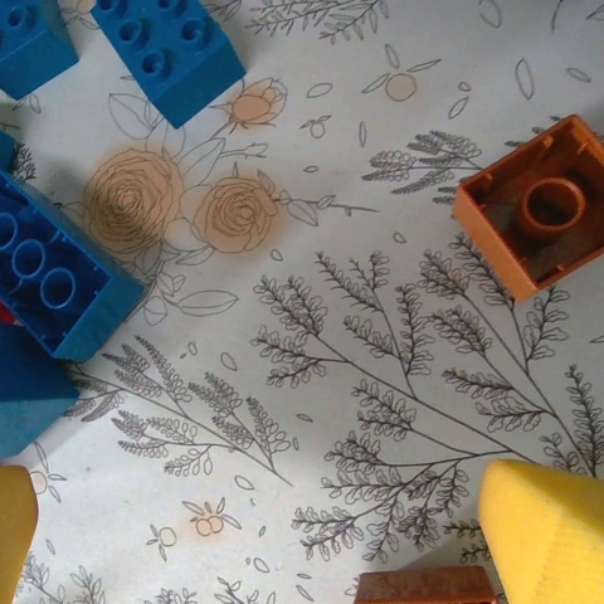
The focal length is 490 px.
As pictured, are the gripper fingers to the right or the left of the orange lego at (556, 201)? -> left
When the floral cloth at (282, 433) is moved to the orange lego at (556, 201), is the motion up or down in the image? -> up
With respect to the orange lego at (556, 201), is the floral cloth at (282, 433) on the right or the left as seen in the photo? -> left
